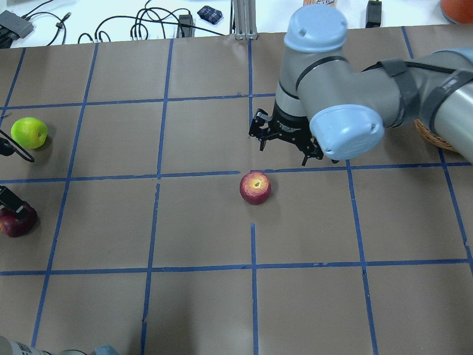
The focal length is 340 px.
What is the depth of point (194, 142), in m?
0.93
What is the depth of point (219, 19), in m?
1.21
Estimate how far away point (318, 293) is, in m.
0.75
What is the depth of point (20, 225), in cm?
79.9
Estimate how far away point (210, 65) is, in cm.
103.8
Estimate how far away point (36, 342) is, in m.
0.74
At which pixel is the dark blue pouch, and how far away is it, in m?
(214, 16), 1.204 m
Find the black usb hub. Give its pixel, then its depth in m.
(0, 32), 1.229 m
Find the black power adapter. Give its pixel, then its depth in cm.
(182, 31), 116.0 cm
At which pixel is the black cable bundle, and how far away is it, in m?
(160, 16), 1.219 m
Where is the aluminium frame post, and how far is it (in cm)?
(244, 11), 97.2 cm
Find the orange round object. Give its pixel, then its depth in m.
(471, 12), 1.093 m
